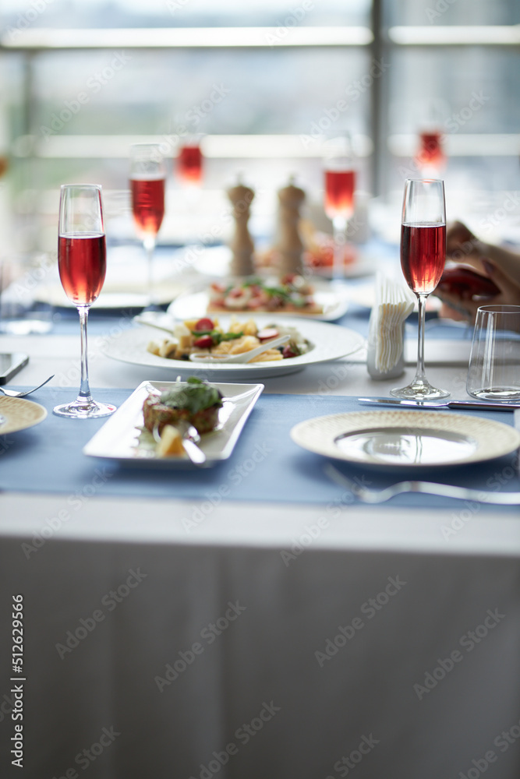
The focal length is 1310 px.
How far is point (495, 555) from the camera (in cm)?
106.2
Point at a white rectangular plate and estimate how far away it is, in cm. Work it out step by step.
Location: (211, 443)
Opposite edges: (85, 446), (250, 412)
Span in the image = √((250 − 85)² + (446 − 412)²) = 168 px
Actual span ≈ 15.7 cm
Distance from the camera = focal length × actual span ÷ span in the image = 1310 × 15.7 ÷ 168 = 122.4 cm
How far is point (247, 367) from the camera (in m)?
1.42
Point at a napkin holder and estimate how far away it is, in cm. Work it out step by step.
Location: (387, 329)
Opposite edges: (381, 380), (392, 281)
Span in the image = √((392 − 381)² + (380 − 281)²) = 100 px
Actual span ≈ 11.2 cm
Distance from the camera = focal length × actual span ÷ span in the image = 1310 × 11.2 ÷ 100 = 146.7 cm
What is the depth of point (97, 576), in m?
1.09
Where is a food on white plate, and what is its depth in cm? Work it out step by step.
Location: (228, 340)
Opposite edges: (151, 341), (309, 344)
Span in the image = √((309 − 151)² + (344 − 341)²) = 158 px
Actual span ≈ 17.9 cm
Distance from the camera = focal length × actual span ÷ span in the image = 1310 × 17.9 ÷ 158 = 148.4 cm
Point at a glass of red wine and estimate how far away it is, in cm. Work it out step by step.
Location: (81, 277)
Opposite edges: (81, 184), (86, 417)
Span in the image = √((86 − 81)² + (417 − 184)²) = 233 px
Actual span ≈ 23.8 cm
Distance from the camera = focal length × actual span ÷ span in the image = 1310 × 23.8 ÷ 233 = 133.8 cm
